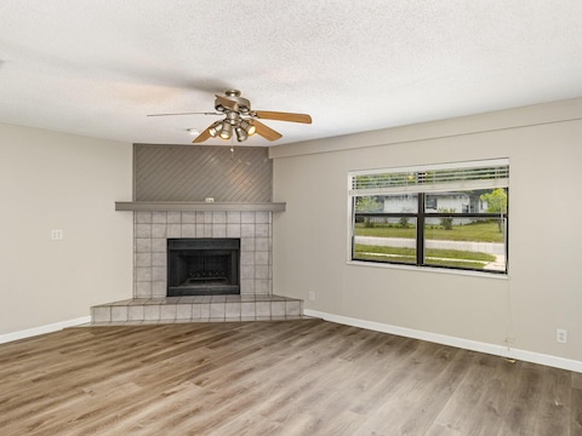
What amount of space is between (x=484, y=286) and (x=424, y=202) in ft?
3.63

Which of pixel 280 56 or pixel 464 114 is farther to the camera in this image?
pixel 464 114

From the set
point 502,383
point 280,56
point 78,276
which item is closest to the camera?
point 280,56

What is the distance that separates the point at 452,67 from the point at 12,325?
5.04m

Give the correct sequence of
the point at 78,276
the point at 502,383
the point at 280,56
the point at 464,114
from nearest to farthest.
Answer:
1. the point at 280,56
2. the point at 502,383
3. the point at 464,114
4. the point at 78,276

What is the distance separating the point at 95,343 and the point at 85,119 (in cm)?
243

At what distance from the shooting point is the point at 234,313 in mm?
4775

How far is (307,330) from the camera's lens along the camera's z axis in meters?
4.33

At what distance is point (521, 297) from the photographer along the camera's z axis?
132 inches

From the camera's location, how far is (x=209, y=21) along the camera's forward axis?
1.87 metres

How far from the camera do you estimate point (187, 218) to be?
16.8 ft

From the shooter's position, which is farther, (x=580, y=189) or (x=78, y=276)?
(x=78, y=276)

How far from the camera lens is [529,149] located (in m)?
3.33

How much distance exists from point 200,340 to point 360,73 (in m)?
3.18

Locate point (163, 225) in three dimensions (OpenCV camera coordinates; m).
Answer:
(-1.85, 0.12, 5.07)

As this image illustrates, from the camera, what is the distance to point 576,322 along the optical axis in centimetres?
310

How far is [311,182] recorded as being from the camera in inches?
194

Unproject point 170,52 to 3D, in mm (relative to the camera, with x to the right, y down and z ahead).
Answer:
(-762, -1044, 2216)

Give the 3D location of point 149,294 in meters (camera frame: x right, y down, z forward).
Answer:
(-2.04, 1.11, 5.05)

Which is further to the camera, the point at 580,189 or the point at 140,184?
the point at 140,184

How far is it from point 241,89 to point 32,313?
142 inches

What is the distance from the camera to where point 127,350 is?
3631mm

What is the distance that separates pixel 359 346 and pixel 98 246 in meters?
3.59
